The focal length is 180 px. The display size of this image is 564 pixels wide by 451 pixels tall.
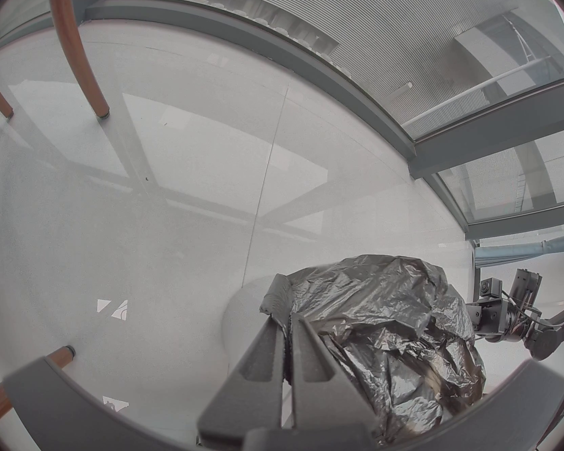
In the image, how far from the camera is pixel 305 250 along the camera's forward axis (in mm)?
359

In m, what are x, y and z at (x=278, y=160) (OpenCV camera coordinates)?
(-0.007, -0.138, 0.360)

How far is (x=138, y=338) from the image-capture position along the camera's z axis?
0.633ft

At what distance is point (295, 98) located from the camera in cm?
41.6

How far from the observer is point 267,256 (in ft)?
1.044

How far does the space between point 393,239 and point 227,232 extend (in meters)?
0.518

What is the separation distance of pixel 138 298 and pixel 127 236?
0.319 feet

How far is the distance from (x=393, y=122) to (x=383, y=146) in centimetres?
12.3

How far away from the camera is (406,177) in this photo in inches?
25.62

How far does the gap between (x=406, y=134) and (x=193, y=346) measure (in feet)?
3.292

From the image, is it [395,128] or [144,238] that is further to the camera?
[395,128]

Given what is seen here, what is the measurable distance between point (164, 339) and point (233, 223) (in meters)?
0.225

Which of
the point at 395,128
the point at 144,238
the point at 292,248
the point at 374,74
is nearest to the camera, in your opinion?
the point at 144,238

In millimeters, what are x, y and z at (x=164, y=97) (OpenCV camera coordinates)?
(-237, -259, 261)

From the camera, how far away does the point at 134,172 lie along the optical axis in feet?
0.750

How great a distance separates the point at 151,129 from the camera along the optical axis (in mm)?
246

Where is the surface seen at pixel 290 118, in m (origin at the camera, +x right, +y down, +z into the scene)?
(0.023, -0.268, 0.396)

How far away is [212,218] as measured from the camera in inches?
11.09

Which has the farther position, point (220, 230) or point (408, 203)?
point (408, 203)

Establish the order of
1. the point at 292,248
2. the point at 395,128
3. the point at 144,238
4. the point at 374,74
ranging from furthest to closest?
the point at 395,128
the point at 374,74
the point at 292,248
the point at 144,238

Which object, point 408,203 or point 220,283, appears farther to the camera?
point 408,203

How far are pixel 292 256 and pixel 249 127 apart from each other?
283 millimetres

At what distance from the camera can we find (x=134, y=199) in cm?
22.5
